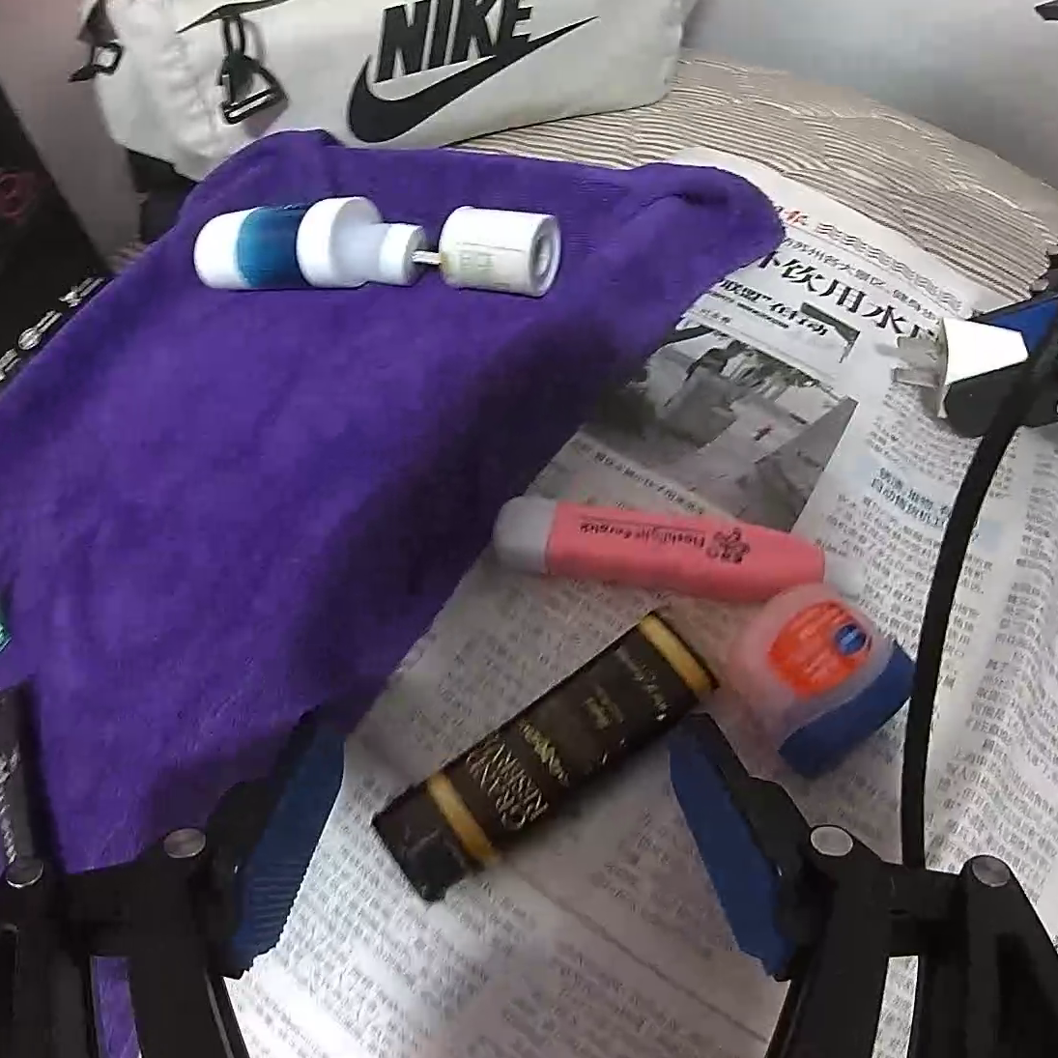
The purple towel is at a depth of 17cm.
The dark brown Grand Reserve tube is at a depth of 11cm.
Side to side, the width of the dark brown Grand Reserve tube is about 2cm.
